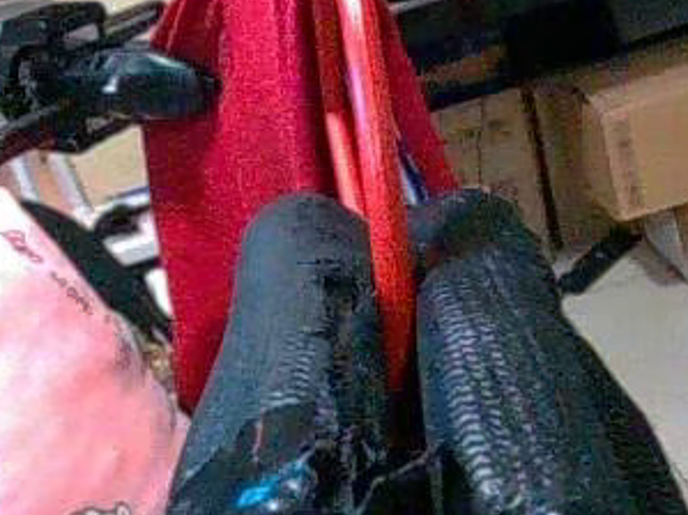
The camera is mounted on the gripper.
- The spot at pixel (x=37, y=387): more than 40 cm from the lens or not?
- Yep
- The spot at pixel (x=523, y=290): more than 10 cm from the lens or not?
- Nope
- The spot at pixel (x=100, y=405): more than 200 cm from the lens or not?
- Nope
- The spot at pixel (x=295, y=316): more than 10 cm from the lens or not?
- Nope
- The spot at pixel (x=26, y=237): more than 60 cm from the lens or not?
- Yep
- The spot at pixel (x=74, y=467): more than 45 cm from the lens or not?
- Yep
